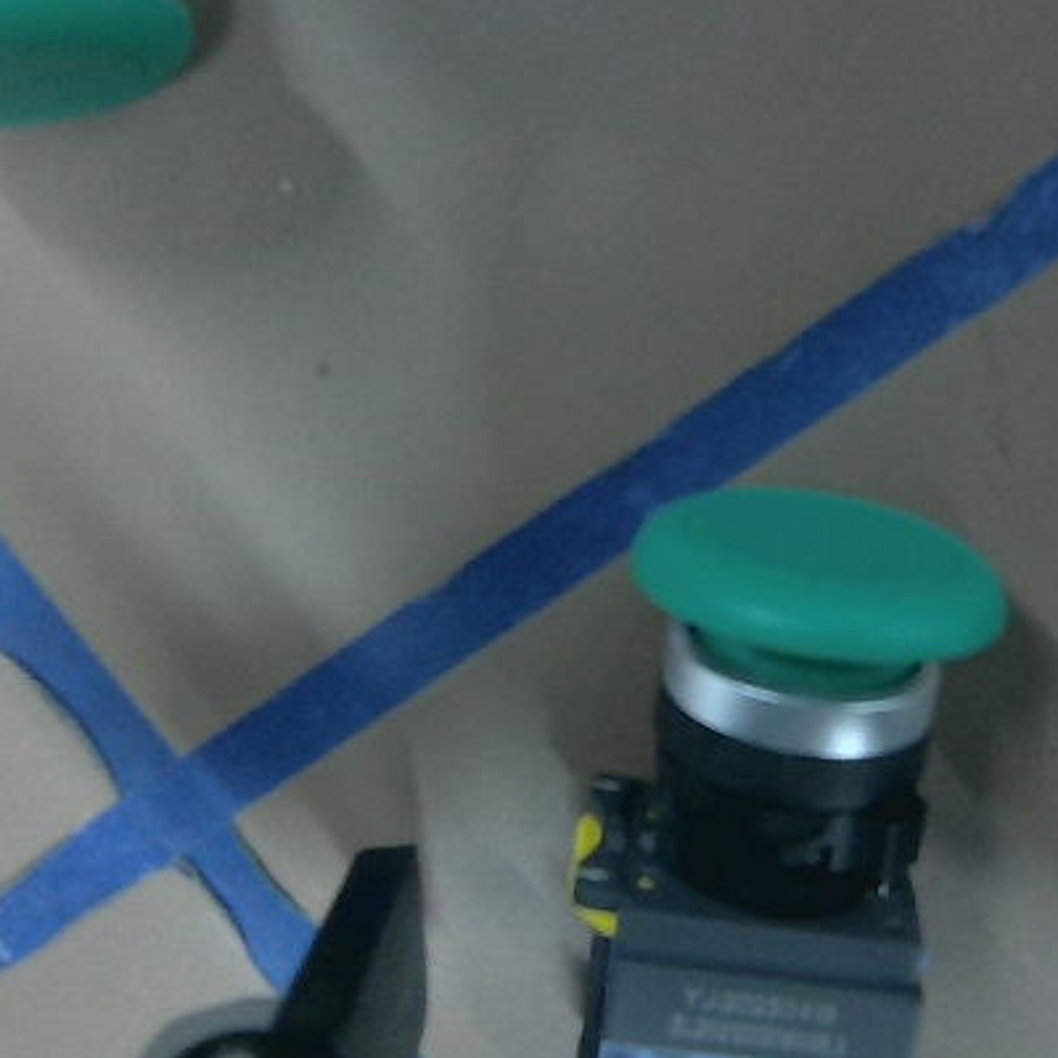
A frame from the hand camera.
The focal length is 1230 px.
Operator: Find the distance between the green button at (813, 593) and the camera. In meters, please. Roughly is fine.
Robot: Around 0.12 m.
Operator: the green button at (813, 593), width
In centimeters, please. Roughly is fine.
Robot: About 4 cm, judging by the image.
